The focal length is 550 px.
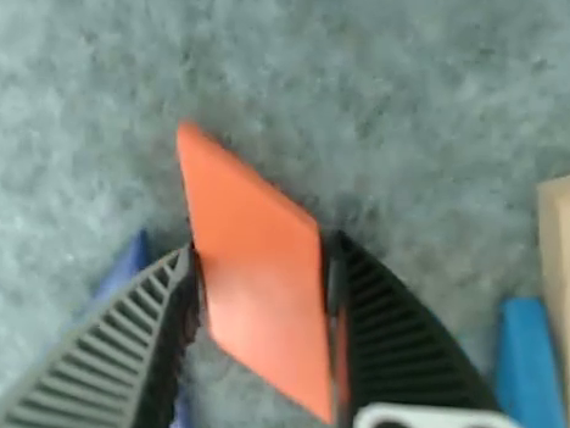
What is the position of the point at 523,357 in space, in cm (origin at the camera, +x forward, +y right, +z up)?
(11.4, 4.6, -2.8)

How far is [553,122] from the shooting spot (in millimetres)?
107

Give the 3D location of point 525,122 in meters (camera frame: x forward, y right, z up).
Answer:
(0.106, 0.044, 0.017)

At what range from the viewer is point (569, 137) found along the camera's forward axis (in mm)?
108

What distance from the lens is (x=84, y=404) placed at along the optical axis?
7.9cm

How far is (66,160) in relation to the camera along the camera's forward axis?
101 millimetres

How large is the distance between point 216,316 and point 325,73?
0.052 m

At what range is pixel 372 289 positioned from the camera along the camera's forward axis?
101 mm

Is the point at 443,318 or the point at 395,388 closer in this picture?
the point at 395,388

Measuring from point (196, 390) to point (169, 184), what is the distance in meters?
0.048

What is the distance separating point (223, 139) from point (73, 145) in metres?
0.028

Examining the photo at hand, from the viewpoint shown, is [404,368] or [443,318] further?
[443,318]

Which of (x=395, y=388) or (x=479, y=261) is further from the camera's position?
(x=479, y=261)

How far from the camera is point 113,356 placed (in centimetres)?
8.6

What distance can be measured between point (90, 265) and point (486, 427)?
75 millimetres

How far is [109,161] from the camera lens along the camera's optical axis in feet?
0.333

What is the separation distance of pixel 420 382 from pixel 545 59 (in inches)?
2.40

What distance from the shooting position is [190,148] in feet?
0.320

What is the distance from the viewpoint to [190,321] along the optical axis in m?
0.106

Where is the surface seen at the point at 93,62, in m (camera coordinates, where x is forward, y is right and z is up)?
(0.094, -0.034, 0.027)
